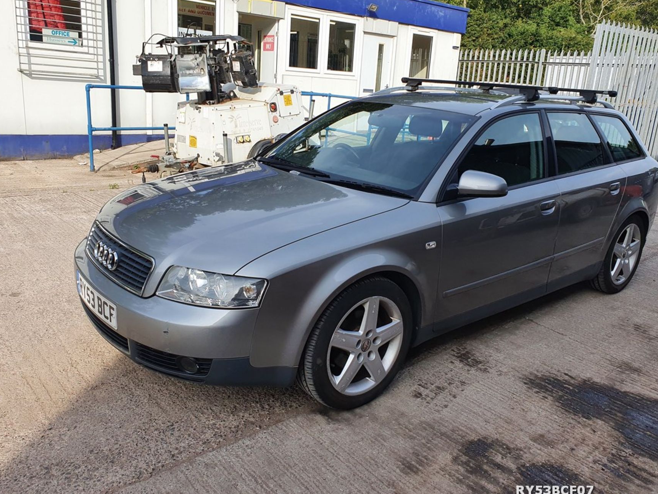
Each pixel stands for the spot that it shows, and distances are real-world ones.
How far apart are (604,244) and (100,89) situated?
8.31 m

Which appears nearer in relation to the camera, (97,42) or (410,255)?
(410,255)

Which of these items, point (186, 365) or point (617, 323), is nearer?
point (186, 365)

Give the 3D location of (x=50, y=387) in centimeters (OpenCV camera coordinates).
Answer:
(-146, 74, 314)

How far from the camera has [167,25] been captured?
34.1ft

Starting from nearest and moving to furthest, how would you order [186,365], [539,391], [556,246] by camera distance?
[186,365] < [539,391] < [556,246]

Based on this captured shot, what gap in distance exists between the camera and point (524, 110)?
4025 mm

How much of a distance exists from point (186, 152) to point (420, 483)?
6.47 m

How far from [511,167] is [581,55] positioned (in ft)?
33.6

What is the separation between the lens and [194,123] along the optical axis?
7.89m

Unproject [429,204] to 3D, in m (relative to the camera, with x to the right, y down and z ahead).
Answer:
(0.56, -0.24, 3.31)

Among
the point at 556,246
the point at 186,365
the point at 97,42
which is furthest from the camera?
the point at 97,42

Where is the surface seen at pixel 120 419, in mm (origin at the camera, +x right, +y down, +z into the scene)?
(-1013, 835, 2907)

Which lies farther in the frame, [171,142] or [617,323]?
[171,142]

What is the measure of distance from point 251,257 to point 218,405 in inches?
35.8

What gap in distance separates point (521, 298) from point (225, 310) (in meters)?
2.28

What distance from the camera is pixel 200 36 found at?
7.95 m

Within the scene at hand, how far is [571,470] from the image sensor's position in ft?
9.07

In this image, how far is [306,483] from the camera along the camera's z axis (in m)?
2.55

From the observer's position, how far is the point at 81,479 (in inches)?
98.4

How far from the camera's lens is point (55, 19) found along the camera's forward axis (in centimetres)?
920

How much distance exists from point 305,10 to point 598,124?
911 cm

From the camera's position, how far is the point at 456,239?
11.1 ft
